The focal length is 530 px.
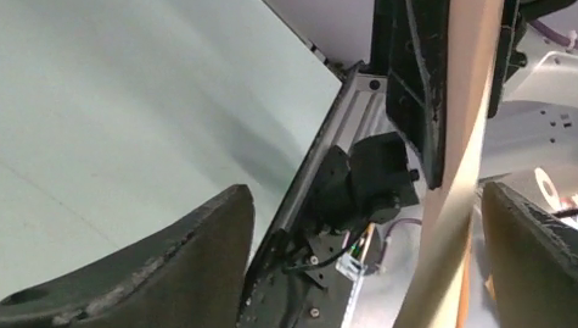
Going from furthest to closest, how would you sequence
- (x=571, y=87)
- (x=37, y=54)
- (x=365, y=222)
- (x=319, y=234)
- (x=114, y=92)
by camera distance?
(x=319, y=234)
(x=365, y=222)
(x=114, y=92)
(x=37, y=54)
(x=571, y=87)

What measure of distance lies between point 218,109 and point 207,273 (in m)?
0.531

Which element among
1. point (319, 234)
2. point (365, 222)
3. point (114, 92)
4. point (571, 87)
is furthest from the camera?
point (319, 234)

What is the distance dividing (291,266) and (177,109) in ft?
0.696

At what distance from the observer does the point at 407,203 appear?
56.7 cm

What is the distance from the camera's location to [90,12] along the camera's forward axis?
57.2 centimetres

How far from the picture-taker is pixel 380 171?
1.823ft

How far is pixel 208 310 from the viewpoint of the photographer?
0.112 metres

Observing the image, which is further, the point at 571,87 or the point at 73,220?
the point at 73,220

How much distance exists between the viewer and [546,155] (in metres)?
0.499

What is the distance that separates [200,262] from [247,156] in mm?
526

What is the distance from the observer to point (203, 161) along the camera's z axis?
58.6cm

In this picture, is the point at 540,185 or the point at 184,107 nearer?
the point at 184,107

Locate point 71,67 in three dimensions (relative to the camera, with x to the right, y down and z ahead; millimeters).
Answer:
(-206, -93, 533)

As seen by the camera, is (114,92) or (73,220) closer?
(73,220)

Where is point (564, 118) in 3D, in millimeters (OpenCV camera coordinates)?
(278, -45, 494)

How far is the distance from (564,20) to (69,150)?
0.652 meters

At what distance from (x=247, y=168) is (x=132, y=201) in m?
0.146

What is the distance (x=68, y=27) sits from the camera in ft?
1.798

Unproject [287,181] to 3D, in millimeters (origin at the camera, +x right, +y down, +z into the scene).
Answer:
(1, 20, 656)

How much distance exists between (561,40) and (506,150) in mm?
147

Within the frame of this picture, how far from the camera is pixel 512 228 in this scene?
10.5 centimetres

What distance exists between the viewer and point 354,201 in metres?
0.578
